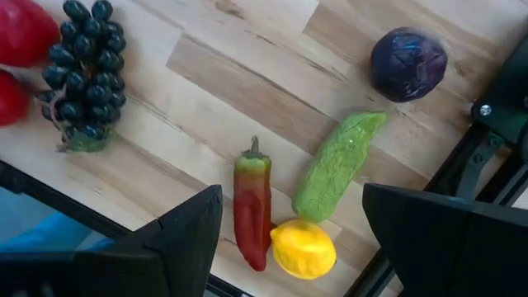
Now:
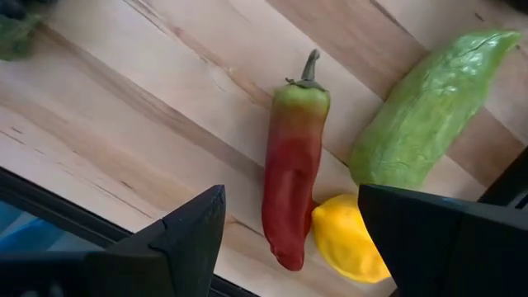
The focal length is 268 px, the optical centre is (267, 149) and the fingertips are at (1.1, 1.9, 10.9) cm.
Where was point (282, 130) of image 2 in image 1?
[240, 183]
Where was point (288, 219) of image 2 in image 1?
[251, 237]
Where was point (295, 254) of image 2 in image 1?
[259, 260]
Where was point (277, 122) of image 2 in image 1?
[237, 178]
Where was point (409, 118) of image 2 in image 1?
[315, 172]
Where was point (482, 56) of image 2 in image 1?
[359, 130]
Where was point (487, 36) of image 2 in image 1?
[362, 117]
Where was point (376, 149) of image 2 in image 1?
[299, 191]
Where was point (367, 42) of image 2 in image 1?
[297, 122]
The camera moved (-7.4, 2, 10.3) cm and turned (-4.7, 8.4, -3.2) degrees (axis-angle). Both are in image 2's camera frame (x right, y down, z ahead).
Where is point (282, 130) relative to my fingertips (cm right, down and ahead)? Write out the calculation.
Same point in image 1: (240, 183)
Lens distortion: small
Without the rotation = (240, 183) rotated by (4.7, -8.4, 3.2) degrees = (198, 159)
Shift in x = 198 − 282 = -84 px
Pixels from centre = 198 − 267 = -69 px
Depth = (focal length × move right − pixels from centre × move ahead) ÷ shift = (268 × (-7.4) − (-69) × 10.3) ÷ (-84) = (-1983.2 − (-710.7)) ÷ (-84) = -1272.5 ÷ (-84) = 15.1 cm
Right of the camera = (x − centre x) × depth ÷ focal length = (282 − 267) × 15.1 ÷ 268 = 0.8 cm
Down from the camera = (y − centre y) × depth ÷ focal length = (130 − 149) × 15.1 ÷ 268 = -1.1 cm
Offset = (right, down, depth) − fingertips = (0.8, -1.1, 15.1) − (1.1, 1.9, 10.9) = (-0.3, -3.0, 4.2) cm
Would closing now pinch that exact spot? no
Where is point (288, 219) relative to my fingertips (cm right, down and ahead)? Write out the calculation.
Same point in image 1: (251, 237)
Lens distortion: small
Without the rotation = (251, 237) rotated by (4.7, -8.4, 3.2) degrees = (207, 213)
Shift in x = 207 − 288 = -81 px
Pixels from centre = 207 − 267 = -60 px
Depth = (focal length × move right − pixels from centre × move ahead) ÷ shift = (268 × (-7.4) − (-60) × 10.3) ÷ (-81) = (-1983.2 − (-618)) ÷ (-81) = -1365.2 ÷ (-81) = 16.9 cm
Right of the camera = (x − centre x) × depth ÷ focal length = (288 − 267) × 16.9 ÷ 268 = 1.3 cm
Down from the camera = (y − centre y) × depth ÷ focal length = (219 − 149) × 16.9 ÷ 268 = 4.4 cm
Offset = (right, down, depth) − fingertips = (1.3, 4.4, 16.9) − (1.1, 1.9, 10.9) = (0.2, 2.5, 6.0) cm
Would closing now pinch that exact spot? no
